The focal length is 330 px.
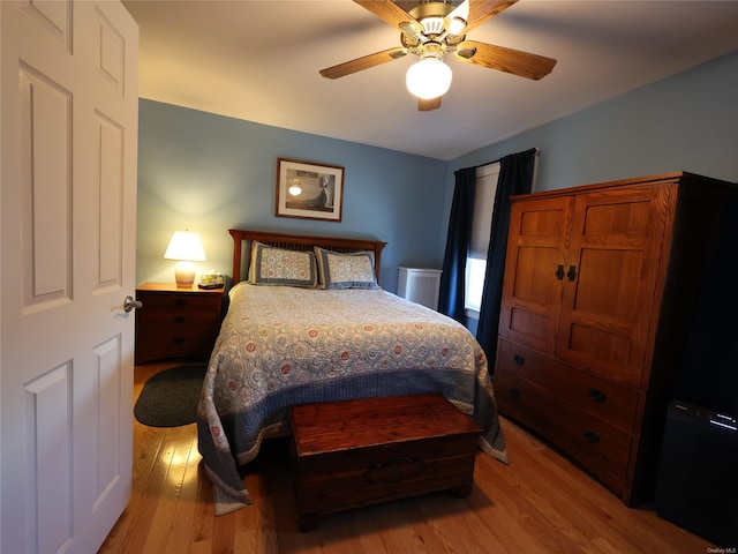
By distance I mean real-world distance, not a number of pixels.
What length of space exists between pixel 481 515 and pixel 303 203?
124 inches

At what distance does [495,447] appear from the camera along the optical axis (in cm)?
204

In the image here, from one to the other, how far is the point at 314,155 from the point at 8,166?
312cm

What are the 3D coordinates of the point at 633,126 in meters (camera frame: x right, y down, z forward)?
(1.80, -1.02, 2.27)

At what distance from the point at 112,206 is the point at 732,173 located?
296 cm

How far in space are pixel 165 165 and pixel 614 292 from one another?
3.77m

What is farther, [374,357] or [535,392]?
[535,392]

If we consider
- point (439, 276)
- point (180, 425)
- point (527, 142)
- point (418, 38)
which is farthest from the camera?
point (439, 276)

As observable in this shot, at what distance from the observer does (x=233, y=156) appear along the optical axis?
3.43m

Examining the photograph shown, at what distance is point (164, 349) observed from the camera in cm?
297

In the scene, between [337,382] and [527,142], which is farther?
[527,142]

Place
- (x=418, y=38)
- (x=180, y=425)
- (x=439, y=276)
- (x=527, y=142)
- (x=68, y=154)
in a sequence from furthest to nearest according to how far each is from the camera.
(x=439, y=276)
(x=527, y=142)
(x=180, y=425)
(x=418, y=38)
(x=68, y=154)

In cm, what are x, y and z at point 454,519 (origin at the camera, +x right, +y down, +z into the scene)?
(40, 112, 153)

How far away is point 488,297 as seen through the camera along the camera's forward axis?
3.21 m

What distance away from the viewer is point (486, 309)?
10.6ft

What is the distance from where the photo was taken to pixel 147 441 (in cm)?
195

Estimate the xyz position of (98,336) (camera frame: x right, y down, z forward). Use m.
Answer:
(-0.96, 0.21, 1.18)

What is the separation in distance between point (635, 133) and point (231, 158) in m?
3.44

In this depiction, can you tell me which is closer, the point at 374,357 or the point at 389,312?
the point at 374,357

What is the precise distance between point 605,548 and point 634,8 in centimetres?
243

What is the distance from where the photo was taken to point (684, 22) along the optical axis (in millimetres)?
1620

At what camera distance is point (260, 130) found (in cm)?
349

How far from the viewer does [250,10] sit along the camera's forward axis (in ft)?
5.79
